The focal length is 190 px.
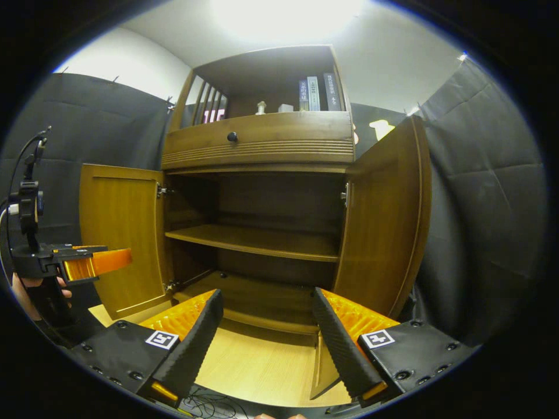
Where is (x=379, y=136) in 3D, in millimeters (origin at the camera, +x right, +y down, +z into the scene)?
(667, -546, 1011)

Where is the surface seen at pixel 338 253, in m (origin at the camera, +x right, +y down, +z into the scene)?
(0.132, 0.109, 0.388)

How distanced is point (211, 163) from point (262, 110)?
0.367 m

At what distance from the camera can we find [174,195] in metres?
0.564

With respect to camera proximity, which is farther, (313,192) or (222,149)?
(313,192)

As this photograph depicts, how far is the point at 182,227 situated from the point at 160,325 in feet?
2.014

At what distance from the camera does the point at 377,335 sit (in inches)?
2.34

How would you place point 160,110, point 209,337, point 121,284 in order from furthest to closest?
point 160,110 > point 121,284 > point 209,337

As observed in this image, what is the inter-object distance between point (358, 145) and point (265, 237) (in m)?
0.909

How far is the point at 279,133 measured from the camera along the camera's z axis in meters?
0.397

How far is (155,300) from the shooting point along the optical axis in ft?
1.502

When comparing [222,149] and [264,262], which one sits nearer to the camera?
[222,149]

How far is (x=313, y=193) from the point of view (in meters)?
0.717

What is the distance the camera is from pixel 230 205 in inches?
31.49

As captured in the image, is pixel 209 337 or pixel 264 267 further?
pixel 264 267

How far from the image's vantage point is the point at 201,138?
0.454m

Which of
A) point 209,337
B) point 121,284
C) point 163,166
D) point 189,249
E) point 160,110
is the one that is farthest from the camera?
point 160,110

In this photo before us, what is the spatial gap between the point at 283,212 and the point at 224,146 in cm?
40.0

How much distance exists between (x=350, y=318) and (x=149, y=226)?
0.577 metres

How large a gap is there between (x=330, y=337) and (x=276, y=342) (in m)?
0.553

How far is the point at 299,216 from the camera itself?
73.3 cm

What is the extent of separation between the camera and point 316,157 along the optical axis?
0.378 metres

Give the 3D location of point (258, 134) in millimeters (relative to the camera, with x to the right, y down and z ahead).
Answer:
(-48, -205, 410)
